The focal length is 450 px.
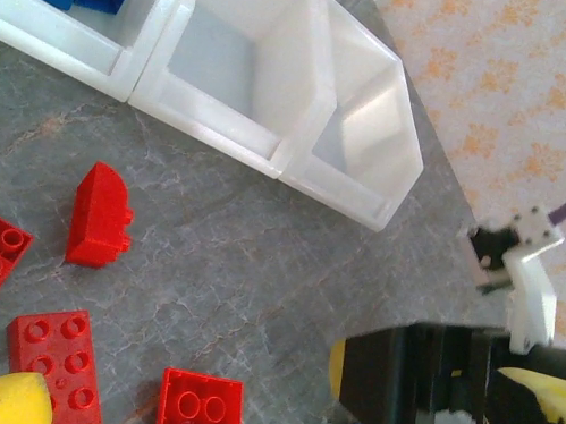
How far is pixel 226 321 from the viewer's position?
0.283 m

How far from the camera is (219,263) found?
299 mm

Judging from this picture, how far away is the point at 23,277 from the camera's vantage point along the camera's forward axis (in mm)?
212

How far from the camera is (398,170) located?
0.400 m

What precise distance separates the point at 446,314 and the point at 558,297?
0.248 meters

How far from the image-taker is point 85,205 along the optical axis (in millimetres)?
224

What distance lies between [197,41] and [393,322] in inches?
11.81

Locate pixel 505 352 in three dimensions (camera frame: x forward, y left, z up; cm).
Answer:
(22.6, -11.1, -7.0)

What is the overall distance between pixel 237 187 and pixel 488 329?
19.5cm

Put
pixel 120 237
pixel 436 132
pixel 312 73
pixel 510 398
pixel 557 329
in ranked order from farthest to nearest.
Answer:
pixel 436 132 > pixel 557 329 > pixel 312 73 > pixel 120 237 > pixel 510 398

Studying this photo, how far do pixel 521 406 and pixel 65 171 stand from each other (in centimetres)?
24.6

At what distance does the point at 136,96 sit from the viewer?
26.8 centimetres

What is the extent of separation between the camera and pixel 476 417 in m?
0.210

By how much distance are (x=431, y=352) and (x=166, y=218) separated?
175 millimetres

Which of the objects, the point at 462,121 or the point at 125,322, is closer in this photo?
the point at 125,322

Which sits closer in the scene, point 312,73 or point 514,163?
point 312,73

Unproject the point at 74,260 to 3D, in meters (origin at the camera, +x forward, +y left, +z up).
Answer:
(0.228, 0.110, -0.025)

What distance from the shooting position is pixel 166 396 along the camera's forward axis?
0.217 meters

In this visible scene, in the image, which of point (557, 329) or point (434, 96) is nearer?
point (557, 329)

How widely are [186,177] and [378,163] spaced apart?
0.193m

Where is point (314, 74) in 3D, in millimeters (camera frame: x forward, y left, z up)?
(331, -23, 100)

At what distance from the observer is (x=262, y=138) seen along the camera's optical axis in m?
0.317

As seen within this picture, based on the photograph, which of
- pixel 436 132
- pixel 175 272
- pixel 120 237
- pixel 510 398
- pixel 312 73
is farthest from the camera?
pixel 436 132
